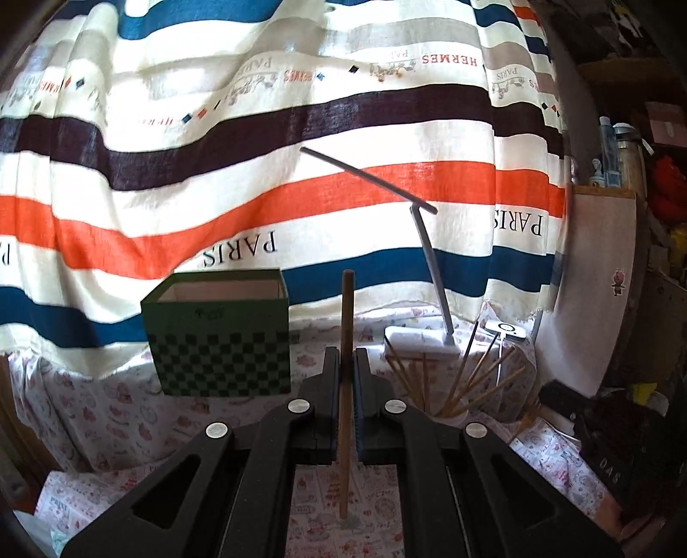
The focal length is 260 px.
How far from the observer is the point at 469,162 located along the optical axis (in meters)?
0.316

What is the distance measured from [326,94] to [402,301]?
1.275 ft

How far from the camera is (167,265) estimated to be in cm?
29.8

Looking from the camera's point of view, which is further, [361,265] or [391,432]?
[361,265]

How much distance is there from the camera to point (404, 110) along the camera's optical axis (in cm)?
33.9

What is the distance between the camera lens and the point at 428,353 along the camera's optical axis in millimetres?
400

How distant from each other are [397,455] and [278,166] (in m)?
0.386

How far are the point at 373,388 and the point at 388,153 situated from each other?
0.379 meters

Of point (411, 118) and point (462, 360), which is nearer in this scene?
point (411, 118)

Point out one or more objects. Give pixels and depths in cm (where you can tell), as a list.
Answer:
- striped cloth [301, 180]: 40.0 cm
- white cup [452, 415]: 33.7 cm
- green checkered box [219, 344]: 26.6 cm
- wooden chopstick [346, 309]
- printed tablecloth [107, 425]

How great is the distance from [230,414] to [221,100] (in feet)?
1.386

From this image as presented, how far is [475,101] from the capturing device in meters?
0.286

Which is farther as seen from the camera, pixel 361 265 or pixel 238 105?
pixel 361 265

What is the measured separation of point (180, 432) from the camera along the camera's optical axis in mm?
302

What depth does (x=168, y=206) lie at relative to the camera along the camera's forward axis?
0.263 meters

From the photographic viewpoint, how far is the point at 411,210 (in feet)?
1.222

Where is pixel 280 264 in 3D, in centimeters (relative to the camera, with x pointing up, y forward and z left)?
(3.6, 42.1, 10.0)

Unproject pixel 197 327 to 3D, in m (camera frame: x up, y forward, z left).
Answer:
(-0.044, 0.253, 0.156)
